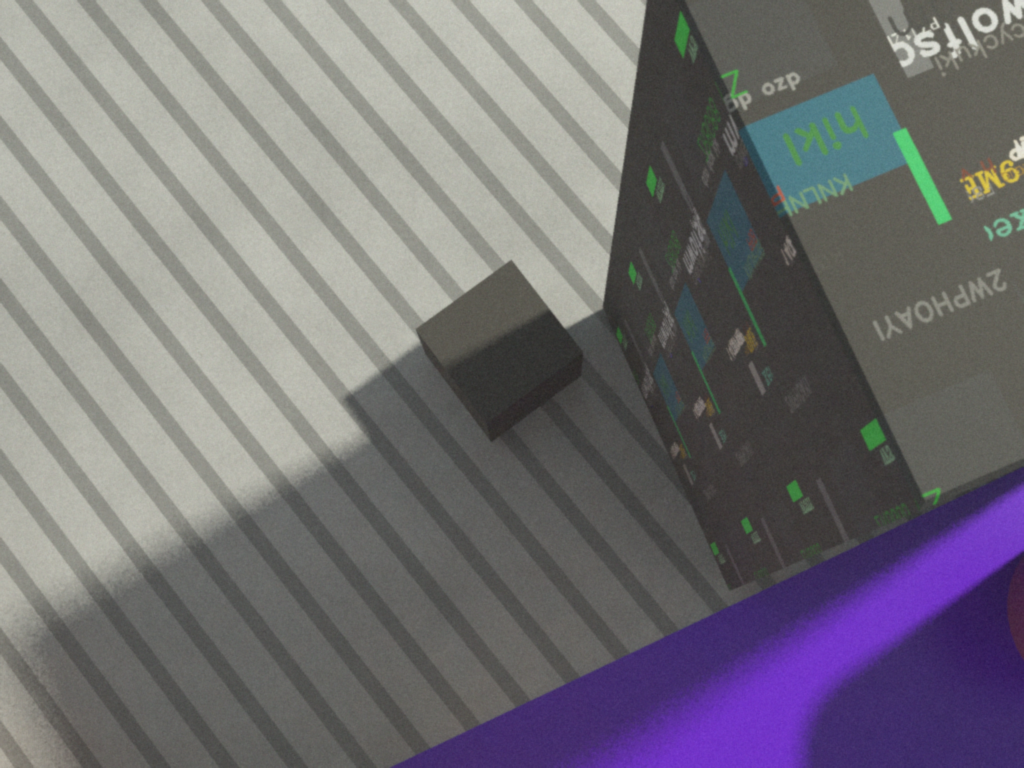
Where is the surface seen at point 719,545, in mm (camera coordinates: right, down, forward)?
(45, 35, 310)

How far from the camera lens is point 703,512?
313 mm

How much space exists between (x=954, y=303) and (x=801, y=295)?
17 millimetres

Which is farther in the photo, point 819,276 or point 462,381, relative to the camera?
point 462,381

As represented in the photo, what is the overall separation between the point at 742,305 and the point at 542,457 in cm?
13.9

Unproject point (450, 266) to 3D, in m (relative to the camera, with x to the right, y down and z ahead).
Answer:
(-0.015, -0.028, 0.341)

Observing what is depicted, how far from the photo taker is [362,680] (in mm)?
323

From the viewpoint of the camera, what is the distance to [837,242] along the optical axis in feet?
0.531

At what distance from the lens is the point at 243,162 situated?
0.348m

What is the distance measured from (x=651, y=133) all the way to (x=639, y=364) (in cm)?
11.1

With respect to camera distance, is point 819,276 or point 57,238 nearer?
point 819,276

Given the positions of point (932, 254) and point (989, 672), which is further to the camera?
point (989, 672)

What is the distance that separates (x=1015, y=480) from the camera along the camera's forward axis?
0.327 metres

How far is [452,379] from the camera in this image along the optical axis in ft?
1.022

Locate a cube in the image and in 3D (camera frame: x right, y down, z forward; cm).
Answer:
(501, 350), at (-0.2, -0.7, 31.0)

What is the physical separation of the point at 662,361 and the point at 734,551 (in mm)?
43

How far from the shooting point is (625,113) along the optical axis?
34.8 centimetres

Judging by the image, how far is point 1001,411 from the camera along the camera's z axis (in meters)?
0.158
